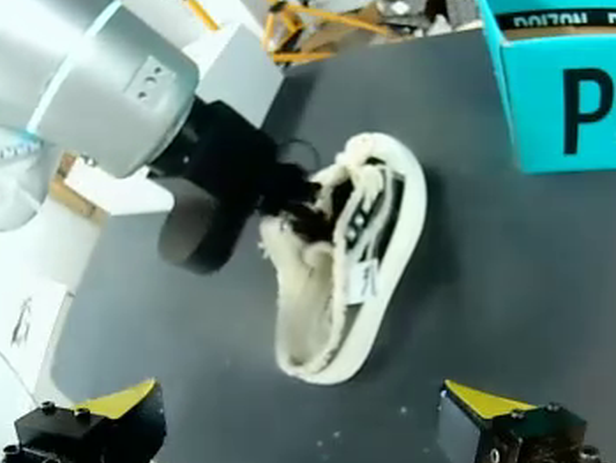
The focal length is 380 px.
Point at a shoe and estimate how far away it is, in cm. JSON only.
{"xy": [339, 280], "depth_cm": 29.5}
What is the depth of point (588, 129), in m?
0.241
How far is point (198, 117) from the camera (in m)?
0.226
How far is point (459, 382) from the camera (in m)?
0.275
